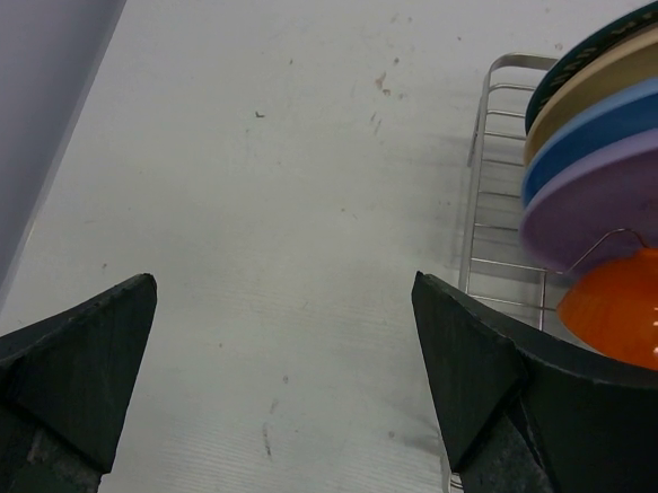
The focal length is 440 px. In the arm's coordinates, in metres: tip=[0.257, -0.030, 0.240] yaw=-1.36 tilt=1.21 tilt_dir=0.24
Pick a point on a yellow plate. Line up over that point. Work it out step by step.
Yellow plate: pixel (629, 63)
Spot straight below the gripper: (309, 362)
Offset right in the picture: about 0.184 m
Offset up in the picture: about 0.143 m
Picture right, in the arm's axes = (cos(yaw), sin(yaw)) = (cos(-1.36), sin(-1.36)) = (0.209, -0.978)
Picture up, in the arm's axes = (-sin(yaw), cos(yaw)) = (0.978, 0.209)
Move = offset right * picture right + offset up * picture up = 0.184 * (0.209, -0.978) + 0.143 * (0.978, 0.209) = (0.178, -0.150) m
New position = tip + move = (0.257, -0.030) + (0.178, -0.150) = (0.435, -0.180) m
Length of the move = sqrt(0.178^2 + (-0.150)^2) = 0.233 m
Lined up already (within 0.02 m)? 0.233 >= 0.02, so no
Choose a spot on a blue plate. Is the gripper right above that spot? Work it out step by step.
Blue plate: pixel (626, 114)
Spot straight below the gripper: (309, 362)
Offset right in the picture: about 0.177 m
Offset up in the picture: about 0.112 m
Picture right, in the arm's axes = (cos(yaw), sin(yaw)) = (cos(-1.36), sin(-1.36)) = (0.209, -0.978)
Picture up, in the arm's axes = (-sin(yaw), cos(yaw)) = (0.978, 0.209)
Move = offset right * picture right + offset up * picture up = 0.177 * (0.209, -0.978) + 0.112 * (0.978, 0.209) = (0.147, -0.150) m
New position = tip + move = (0.257, -0.030) + (0.147, -0.150) = (0.404, -0.180) m
Length of the move = sqrt(0.147^2 + (-0.150)^2) = 0.210 m
Lined up (within 0.02 m)? 0.210 >= 0.02, so no
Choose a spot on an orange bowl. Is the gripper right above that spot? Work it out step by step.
Orange bowl: pixel (608, 309)
Spot straight below the gripper: (309, 362)
Offset right in the picture: about 0.191 m
Offset up in the picture: about 0.023 m
Picture right, in the arm's axes = (cos(yaw), sin(yaw)) = (cos(-1.36), sin(-1.36)) = (0.209, -0.978)
Picture up, in the arm's axes = (-sin(yaw), cos(yaw)) = (0.978, 0.209)
Move = offset right * picture right + offset up * picture up = 0.191 * (0.209, -0.978) + 0.023 * (0.978, 0.209) = (0.062, -0.182) m
New position = tip + move = (0.257, -0.030) + (0.062, -0.182) = (0.319, -0.212) m
Length of the move = sqrt(0.062^2 + (-0.182)^2) = 0.192 m
Lined up (within 0.02 m)? 0.192 >= 0.02, so no
